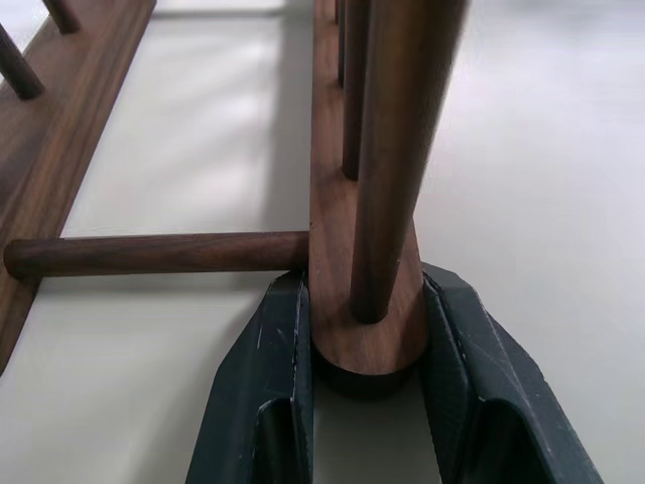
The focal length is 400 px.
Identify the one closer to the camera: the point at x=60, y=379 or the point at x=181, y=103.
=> the point at x=60, y=379
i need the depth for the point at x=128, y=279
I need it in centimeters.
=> 10.5 cm
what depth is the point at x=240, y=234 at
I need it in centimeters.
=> 9.8 cm
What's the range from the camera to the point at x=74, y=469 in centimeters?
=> 8.0 cm
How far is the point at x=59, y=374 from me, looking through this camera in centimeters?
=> 9.2 cm
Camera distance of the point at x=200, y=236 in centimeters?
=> 9.7 cm
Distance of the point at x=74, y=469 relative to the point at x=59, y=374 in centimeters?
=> 2.3 cm
